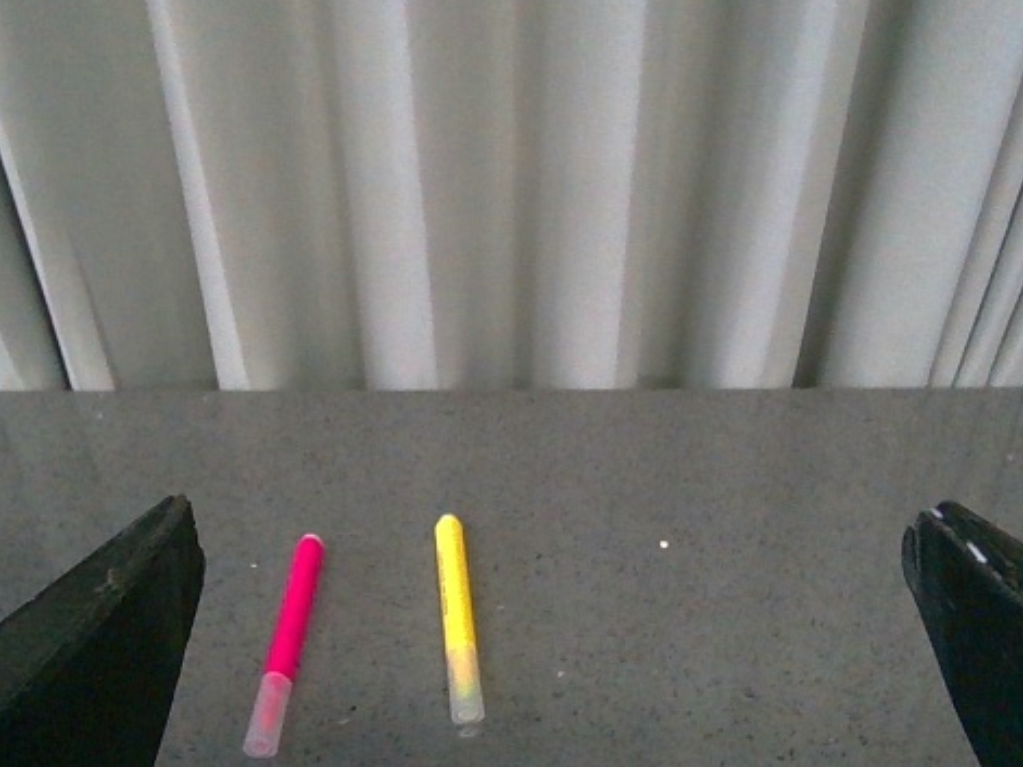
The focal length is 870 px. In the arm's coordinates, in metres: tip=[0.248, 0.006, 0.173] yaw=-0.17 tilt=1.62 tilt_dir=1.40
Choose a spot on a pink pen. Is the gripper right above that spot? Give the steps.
Pink pen: pixel (289, 635)
Spot straight below the gripper: below the picture
Gap right in the picture ~ -0.109 m
Gap up in the picture ~ 0.243 m
Picture right, in the arm's axes = (cos(yaw), sin(yaw)) = (cos(-0.17), sin(-0.17)) = (0.986, -0.169)
Picture up, in the arm's axes = (-sin(yaw), cos(yaw)) = (0.169, 0.986)
Move = gap right * picture right + gap up * picture up = -0.109 * (0.986, -0.169) + 0.243 * (0.169, 0.986) = (-0.066, 0.258) m
Goal = tip + move = (0.248, 0.006) + (-0.066, 0.258) = (0.182, 0.264) m
Length of the move = sqrt((-0.066)**2 + 0.258**2) = 0.266 m
Lined up (within 0.02 m)? 0.266 >= 0.02, so no
